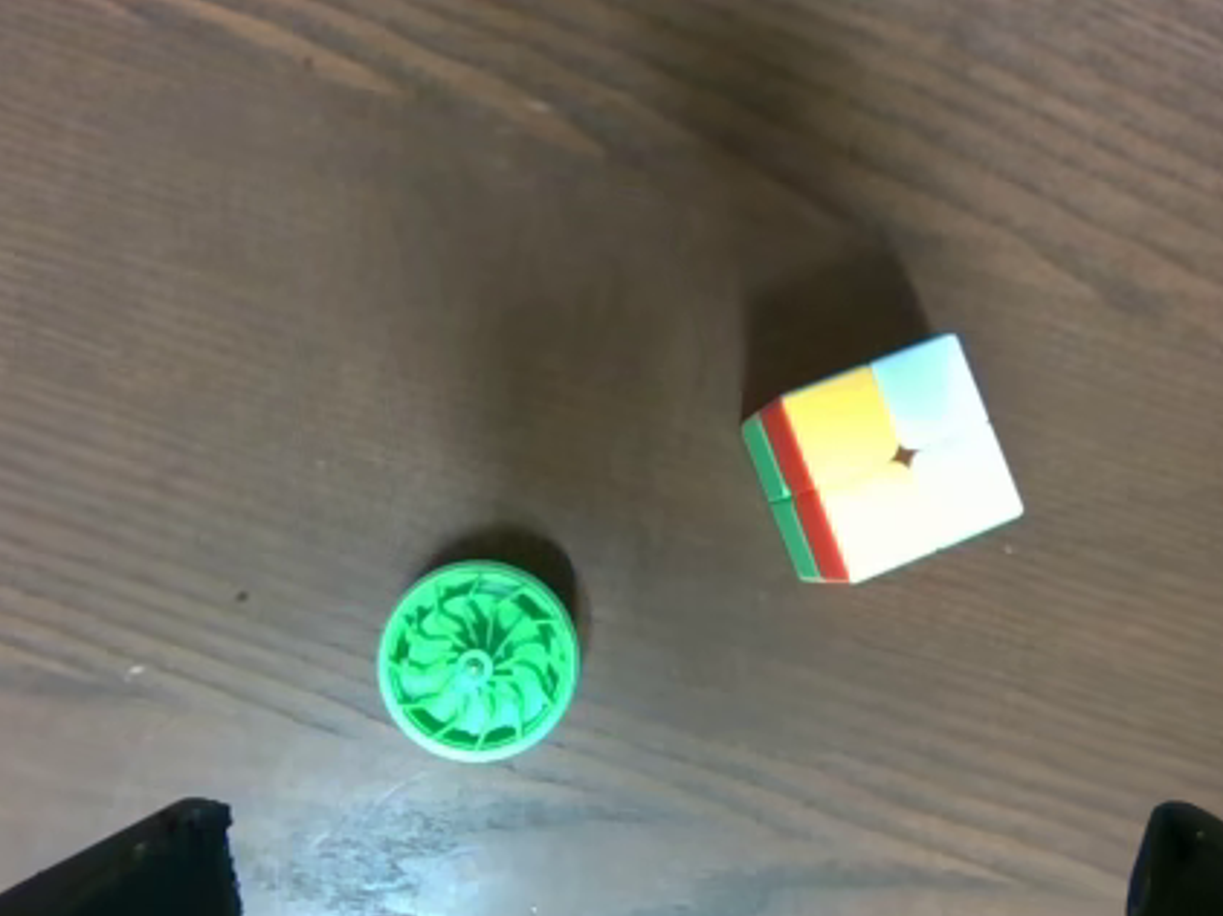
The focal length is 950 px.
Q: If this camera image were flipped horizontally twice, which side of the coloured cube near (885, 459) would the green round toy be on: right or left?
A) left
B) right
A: A) left
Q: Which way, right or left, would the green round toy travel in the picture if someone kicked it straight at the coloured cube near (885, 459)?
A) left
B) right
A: B) right
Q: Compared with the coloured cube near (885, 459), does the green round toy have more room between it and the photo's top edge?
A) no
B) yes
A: B) yes
